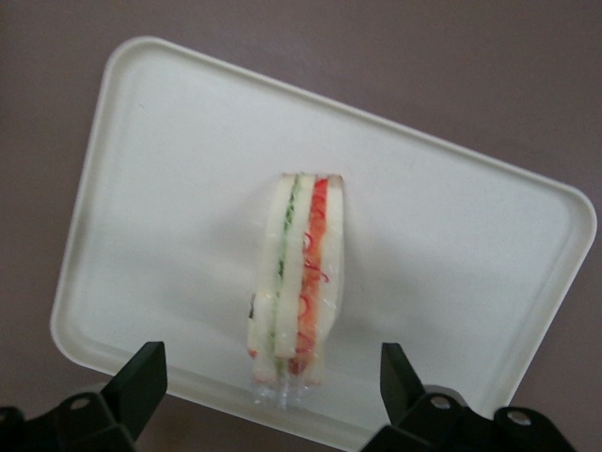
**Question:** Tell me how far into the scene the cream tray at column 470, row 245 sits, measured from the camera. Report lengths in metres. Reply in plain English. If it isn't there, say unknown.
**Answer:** The cream tray at column 470, row 245 sits about 0.284 m away.

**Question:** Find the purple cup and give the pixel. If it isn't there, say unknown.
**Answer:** unknown

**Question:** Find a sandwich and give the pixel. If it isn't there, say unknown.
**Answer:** column 296, row 282

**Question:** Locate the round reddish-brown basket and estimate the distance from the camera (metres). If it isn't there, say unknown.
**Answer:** unknown

